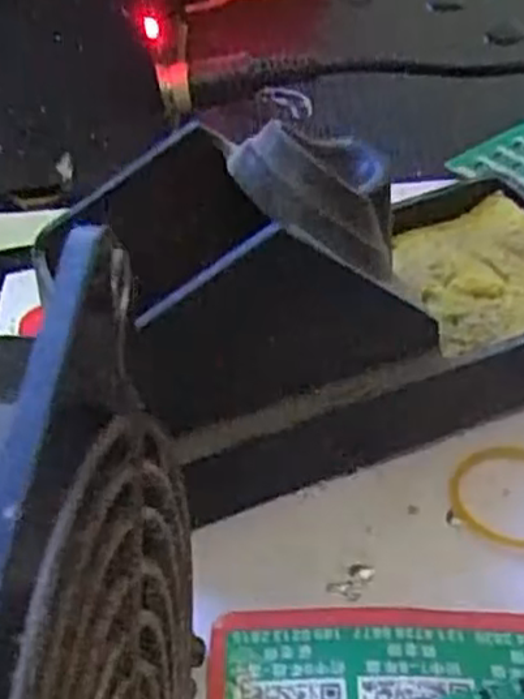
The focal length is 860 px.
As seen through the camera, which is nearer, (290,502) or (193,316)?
(193,316)

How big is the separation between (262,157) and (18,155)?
14.5 centimetres

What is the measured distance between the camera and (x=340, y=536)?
213mm

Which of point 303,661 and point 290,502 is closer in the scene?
point 303,661

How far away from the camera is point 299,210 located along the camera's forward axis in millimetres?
193

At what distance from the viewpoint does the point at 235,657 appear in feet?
0.61

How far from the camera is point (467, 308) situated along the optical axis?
246mm

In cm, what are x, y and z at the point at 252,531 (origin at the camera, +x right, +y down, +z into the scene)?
(-0.3, 4.6, 21.4)

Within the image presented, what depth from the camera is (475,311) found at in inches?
9.67

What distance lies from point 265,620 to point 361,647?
0.02 m

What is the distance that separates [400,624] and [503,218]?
13.6cm

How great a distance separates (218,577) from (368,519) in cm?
4.1

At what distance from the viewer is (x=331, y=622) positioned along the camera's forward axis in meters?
0.19

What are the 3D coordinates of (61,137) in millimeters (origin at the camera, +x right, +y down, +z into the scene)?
(-71, -75, 306)

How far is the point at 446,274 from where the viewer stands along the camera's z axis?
0.26m

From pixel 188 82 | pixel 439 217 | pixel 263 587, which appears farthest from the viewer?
pixel 188 82

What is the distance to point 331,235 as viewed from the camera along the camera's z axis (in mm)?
193

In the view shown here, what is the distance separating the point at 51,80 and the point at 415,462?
0.570 feet

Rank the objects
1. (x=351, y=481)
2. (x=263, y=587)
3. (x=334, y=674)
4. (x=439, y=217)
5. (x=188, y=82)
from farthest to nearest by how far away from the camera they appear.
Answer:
(x=188, y=82)
(x=439, y=217)
(x=351, y=481)
(x=263, y=587)
(x=334, y=674)

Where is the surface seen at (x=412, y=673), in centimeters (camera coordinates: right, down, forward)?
(3.2, 6.9, 18.1)

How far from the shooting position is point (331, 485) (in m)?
0.23

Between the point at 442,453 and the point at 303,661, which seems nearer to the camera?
the point at 303,661
